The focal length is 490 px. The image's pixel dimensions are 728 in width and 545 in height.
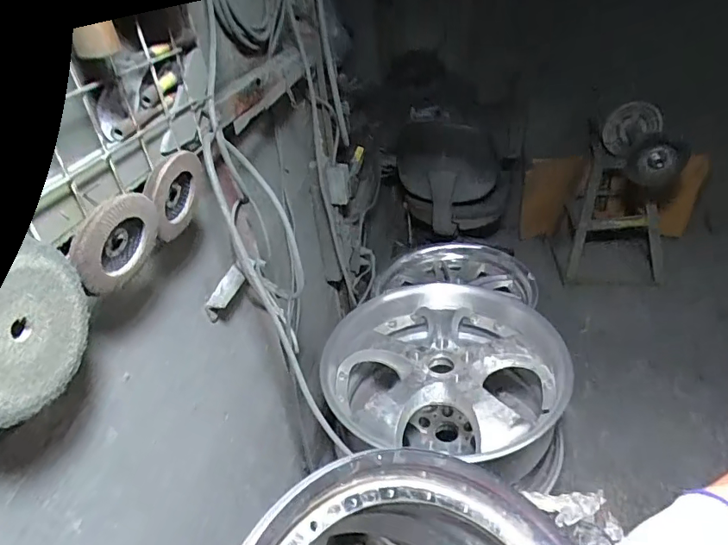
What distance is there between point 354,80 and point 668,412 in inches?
58.01

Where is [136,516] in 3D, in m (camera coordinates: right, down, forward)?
(-0.275, 0.295, 0.588)

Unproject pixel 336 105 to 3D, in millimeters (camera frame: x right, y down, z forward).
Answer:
(-66, -403, 1174)

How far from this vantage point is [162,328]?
1.999 feet

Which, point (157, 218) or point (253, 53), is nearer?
point (157, 218)

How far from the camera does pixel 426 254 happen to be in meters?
1.562

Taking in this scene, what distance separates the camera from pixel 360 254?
156.5cm

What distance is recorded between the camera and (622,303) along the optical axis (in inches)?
66.08

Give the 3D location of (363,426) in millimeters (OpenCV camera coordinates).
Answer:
(-1, 286, 905)

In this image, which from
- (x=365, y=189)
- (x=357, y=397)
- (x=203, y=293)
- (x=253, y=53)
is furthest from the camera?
(x=365, y=189)

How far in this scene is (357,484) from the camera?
487 millimetres

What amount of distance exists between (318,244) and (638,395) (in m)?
1.152

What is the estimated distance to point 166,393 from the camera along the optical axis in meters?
0.628

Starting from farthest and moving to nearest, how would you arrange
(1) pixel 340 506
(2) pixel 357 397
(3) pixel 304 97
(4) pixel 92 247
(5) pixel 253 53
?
1. (2) pixel 357 397
2. (3) pixel 304 97
3. (5) pixel 253 53
4. (1) pixel 340 506
5. (4) pixel 92 247

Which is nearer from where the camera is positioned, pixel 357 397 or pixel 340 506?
pixel 340 506

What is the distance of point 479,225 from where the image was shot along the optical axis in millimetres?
1932

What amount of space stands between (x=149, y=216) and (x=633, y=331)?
1.625 m

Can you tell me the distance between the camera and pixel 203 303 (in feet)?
2.281

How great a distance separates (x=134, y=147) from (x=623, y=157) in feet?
5.806

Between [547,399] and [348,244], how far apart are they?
676mm

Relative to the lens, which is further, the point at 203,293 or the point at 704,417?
the point at 704,417

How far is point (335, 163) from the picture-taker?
123.6 centimetres

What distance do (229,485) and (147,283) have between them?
0.377 m
